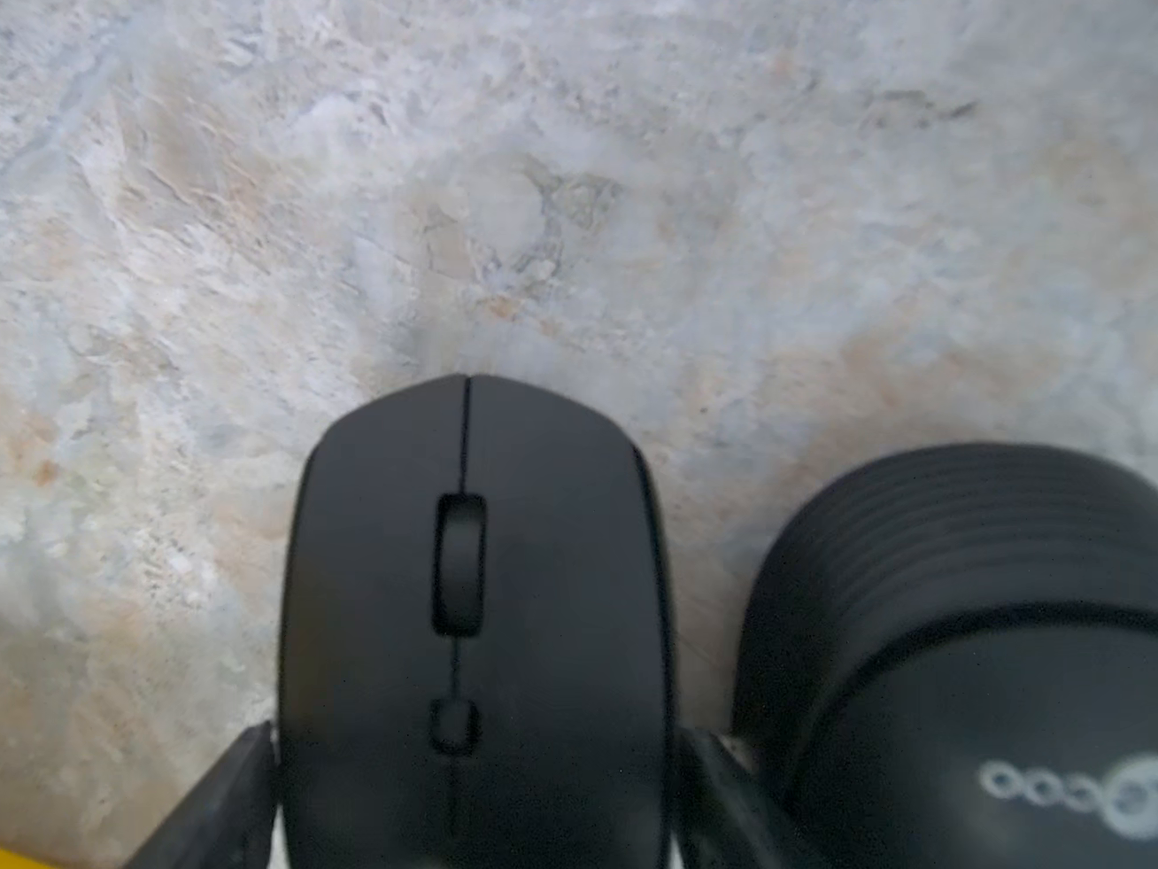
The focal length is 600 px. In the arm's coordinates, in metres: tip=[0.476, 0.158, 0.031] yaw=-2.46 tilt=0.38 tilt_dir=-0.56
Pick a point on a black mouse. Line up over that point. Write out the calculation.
Black mouse: pixel (466, 609)
Spot straight below the gripper: (500, 763)
Offset right in the picture ≈ -0.004 m
Offset up in the picture ≈ 0.029 m
Picture right, in the arm's axes = (cos(yaw), sin(yaw)) = (cos(-2.46), sin(-2.46)) = (-0.777, -0.630)
Picture up, in the arm's axes = (-sin(yaw), cos(yaw)) = (0.630, -0.777)
Move = offset right * picture right + offset up * picture up = -0.004 * (-0.777, -0.630) + 0.029 * (0.630, -0.777) = (0.021, -0.020) m
Goal = tip + move = (0.476, 0.158) + (0.021, -0.020) = (0.497, 0.138) m
Length of the move = sqrt(0.021^2 + (-0.020)^2) = 0.029 m
Lined up before moving (within 0.02 m)? 0.029 >= 0.02, so no
